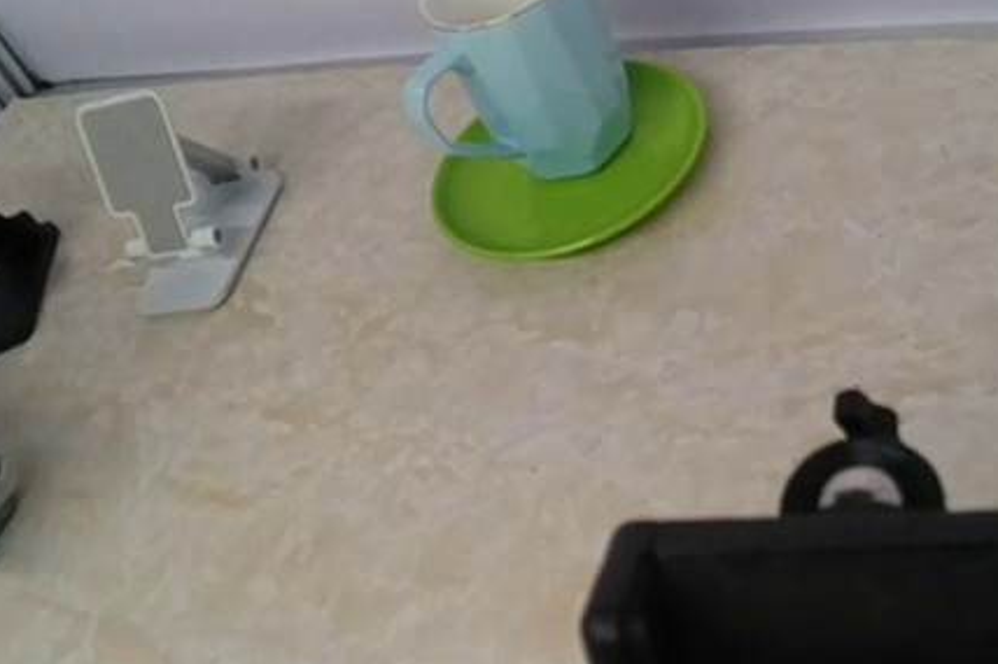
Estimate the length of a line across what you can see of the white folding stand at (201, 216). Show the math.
Actual span ≈ 11.2 cm
Edges: (163, 103), (228, 292)
Span in the image = √((228 - 163)² + (292 - 103)²) = 200 px
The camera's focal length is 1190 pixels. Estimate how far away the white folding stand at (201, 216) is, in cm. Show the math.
Depth = focal length · actual span / span in the image = 1190 · 11.2 / 200 = 66.6 cm
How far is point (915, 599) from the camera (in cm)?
15.6
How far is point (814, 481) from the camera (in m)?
0.191
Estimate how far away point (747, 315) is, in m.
0.518
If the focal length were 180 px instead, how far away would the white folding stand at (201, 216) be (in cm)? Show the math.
Depth = focal length · actual span / span in the image = 180 · 11.2 / 200 = 10.1 cm
